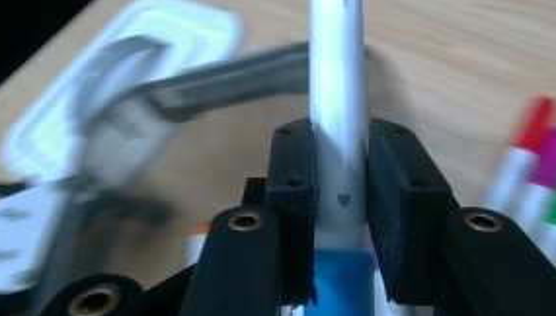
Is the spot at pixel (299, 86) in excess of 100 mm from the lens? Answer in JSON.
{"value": true}

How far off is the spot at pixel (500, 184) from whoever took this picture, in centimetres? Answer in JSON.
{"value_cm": 26}

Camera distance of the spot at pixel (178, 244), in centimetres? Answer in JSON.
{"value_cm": 33}

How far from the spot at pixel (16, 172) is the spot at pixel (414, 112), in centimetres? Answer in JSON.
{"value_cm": 37}

